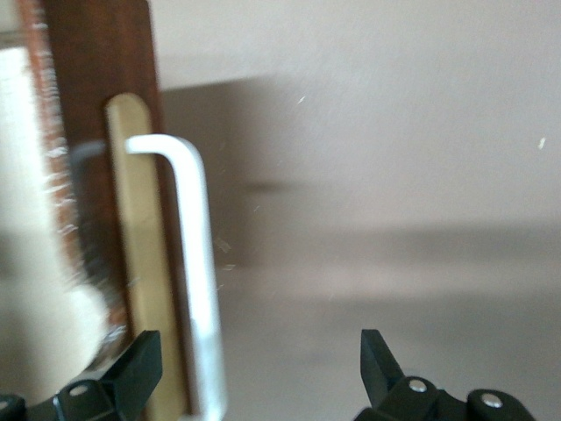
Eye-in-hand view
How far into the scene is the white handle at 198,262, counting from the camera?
The white handle at 198,262 sits about 6.6 in away.
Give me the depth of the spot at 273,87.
The depth is 11.5 in.
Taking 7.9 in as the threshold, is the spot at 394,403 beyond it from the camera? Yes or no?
no
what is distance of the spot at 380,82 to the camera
That's 10.7 in.
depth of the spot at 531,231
About 10.4 in from the camera.
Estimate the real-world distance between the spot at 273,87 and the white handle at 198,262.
That's roughly 7.3 in.
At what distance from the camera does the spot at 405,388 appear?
The depth is 4.1 in.
